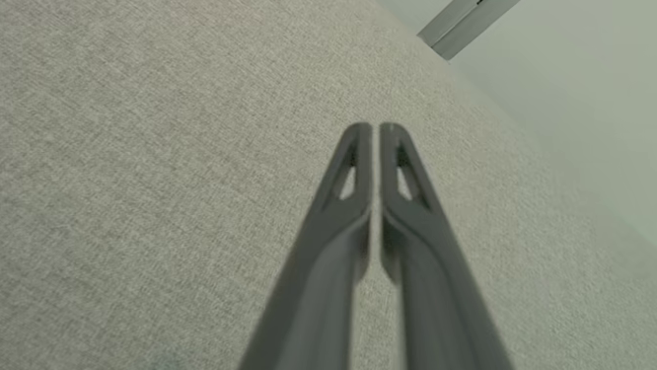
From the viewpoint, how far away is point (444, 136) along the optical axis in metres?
0.346

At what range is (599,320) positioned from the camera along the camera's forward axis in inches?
13.46

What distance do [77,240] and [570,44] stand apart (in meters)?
0.756

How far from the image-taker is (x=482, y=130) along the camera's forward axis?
1.296 ft

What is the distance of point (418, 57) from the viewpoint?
1.300ft

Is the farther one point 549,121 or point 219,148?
point 549,121

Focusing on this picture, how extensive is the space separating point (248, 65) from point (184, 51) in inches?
1.38

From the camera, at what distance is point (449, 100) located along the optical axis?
388 millimetres

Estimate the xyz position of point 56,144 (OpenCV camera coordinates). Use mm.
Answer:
(-99, -15, 181)

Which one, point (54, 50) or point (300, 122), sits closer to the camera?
point (54, 50)

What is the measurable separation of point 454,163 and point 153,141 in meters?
0.205

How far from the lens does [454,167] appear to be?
0.329m

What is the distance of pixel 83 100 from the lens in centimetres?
19.4

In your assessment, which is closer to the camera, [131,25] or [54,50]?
[54,50]

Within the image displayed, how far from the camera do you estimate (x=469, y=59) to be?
2.527 ft

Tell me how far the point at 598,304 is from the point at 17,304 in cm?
35.7

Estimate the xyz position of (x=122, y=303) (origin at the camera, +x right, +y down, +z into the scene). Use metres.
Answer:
(-0.068, 0.039, 0.171)

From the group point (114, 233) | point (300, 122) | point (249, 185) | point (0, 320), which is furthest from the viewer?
point (300, 122)

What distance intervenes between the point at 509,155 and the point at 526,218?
69 millimetres

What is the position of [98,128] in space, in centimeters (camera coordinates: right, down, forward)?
(-9.0, -2.2, 19.3)

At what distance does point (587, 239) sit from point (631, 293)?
5.8cm

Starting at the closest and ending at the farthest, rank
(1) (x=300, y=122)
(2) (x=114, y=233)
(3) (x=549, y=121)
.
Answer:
(2) (x=114, y=233)
(1) (x=300, y=122)
(3) (x=549, y=121)

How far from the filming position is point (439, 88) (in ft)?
1.268
